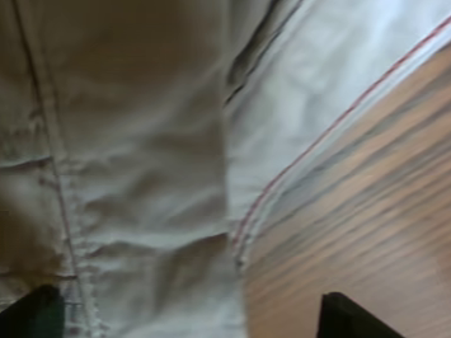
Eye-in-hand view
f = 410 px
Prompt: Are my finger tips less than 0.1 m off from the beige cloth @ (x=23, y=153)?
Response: Yes

